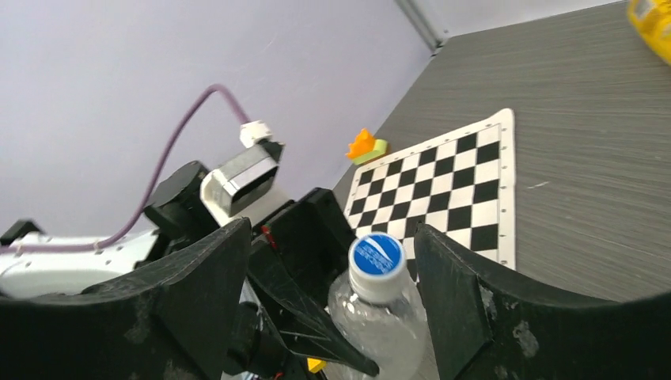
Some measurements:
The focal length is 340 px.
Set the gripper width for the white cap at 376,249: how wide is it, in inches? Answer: Probably around 1.1in.
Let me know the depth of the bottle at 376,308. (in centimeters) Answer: Estimated at 19.8cm.
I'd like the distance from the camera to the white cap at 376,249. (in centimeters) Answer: About 17.8cm from the camera.
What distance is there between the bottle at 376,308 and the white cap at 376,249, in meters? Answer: Looks like 0.043m.
